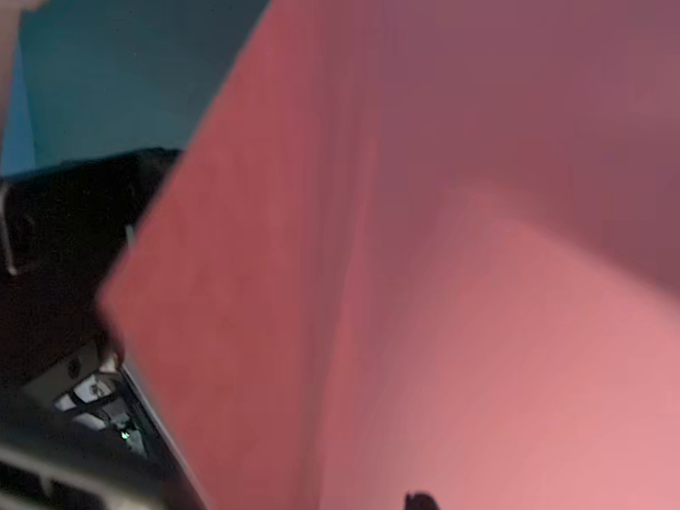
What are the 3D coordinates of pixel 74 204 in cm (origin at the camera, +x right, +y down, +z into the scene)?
(-6.8, -1.3, 14.6)

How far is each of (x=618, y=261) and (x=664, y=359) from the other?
2.0cm

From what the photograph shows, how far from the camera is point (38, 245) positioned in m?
0.136

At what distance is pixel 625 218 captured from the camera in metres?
0.115

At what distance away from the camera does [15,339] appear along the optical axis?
138 millimetres

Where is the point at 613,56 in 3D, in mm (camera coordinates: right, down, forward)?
(52, -36, 108)

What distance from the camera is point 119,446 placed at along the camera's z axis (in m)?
0.064

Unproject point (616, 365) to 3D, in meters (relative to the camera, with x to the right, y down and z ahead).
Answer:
(0.058, 0.021, 0.125)

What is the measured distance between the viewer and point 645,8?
101 mm

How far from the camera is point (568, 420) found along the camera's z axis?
0.138 m

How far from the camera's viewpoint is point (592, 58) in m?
0.111

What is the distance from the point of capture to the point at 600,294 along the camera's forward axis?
0.406 ft

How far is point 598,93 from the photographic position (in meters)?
0.112
